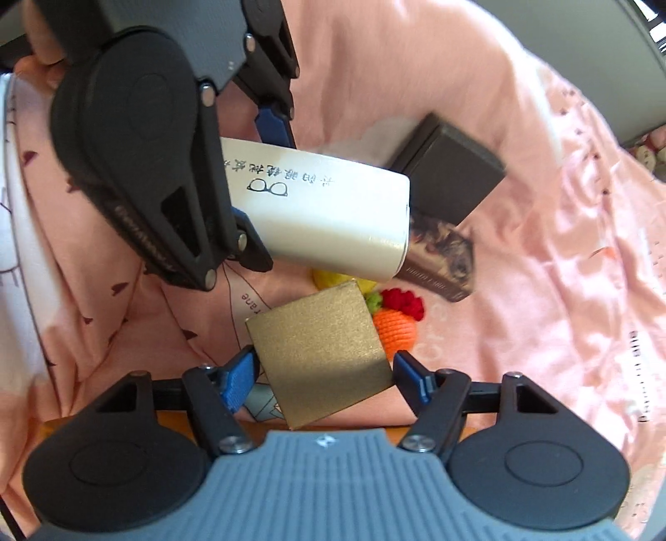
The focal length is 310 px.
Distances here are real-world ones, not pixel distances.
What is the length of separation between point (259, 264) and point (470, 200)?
183 mm

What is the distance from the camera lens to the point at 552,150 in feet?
0.816

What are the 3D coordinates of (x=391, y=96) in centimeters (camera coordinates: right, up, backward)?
(4.7, 13.4, -19.7)

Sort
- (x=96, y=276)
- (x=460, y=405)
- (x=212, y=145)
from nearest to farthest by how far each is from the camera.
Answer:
(x=460, y=405) → (x=212, y=145) → (x=96, y=276)

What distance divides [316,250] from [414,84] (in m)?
0.150

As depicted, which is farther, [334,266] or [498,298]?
[498,298]

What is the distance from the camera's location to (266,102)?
14.9 cm

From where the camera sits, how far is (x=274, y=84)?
132mm

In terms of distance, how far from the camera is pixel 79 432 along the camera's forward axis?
0.150ft

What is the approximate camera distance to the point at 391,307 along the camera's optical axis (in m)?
0.222

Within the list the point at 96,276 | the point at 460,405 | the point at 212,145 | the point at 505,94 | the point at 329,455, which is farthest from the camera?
the point at 505,94

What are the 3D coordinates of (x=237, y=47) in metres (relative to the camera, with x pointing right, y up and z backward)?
(-0.035, 0.090, -0.093)

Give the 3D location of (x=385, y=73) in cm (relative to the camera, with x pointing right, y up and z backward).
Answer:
(4.1, 14.6, -18.4)

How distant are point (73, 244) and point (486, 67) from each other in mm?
329

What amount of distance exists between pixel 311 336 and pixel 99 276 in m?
0.143

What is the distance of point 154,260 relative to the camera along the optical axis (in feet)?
0.297

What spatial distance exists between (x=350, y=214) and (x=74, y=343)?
19.6 cm

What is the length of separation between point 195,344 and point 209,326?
0.058 feet

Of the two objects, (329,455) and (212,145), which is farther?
(212,145)

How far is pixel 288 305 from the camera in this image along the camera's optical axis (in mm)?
141

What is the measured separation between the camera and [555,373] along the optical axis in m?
0.253

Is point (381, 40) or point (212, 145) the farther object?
point (381, 40)

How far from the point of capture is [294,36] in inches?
6.25
